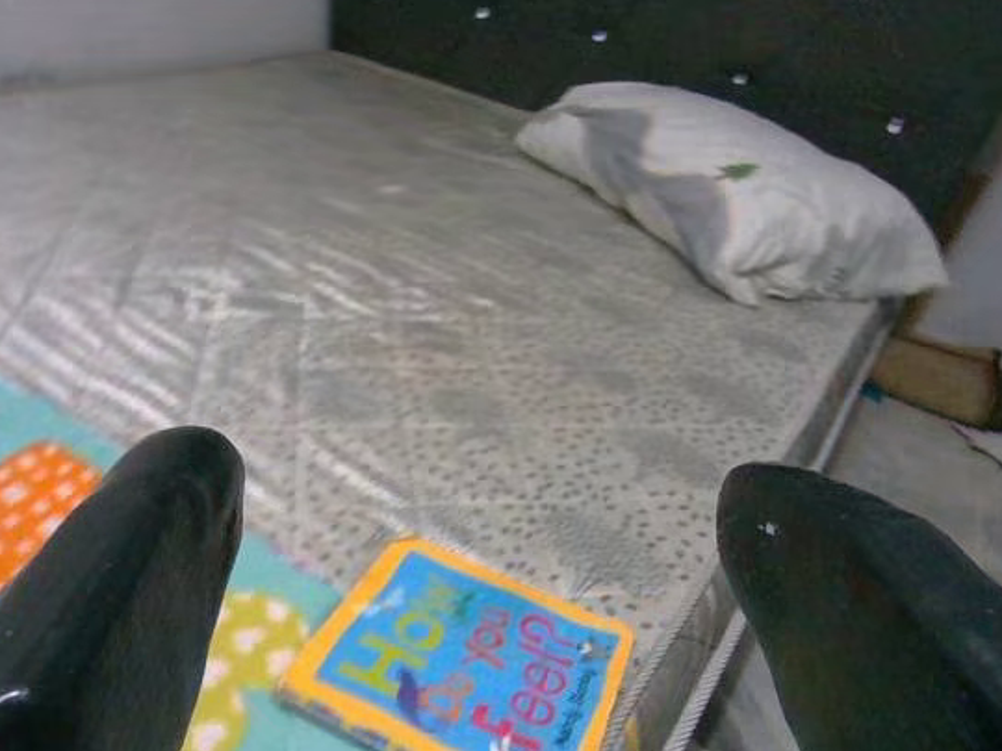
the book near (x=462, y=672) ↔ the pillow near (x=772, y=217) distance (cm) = 71.5
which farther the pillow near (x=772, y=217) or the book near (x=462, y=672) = pillow
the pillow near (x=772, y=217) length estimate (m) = 0.595
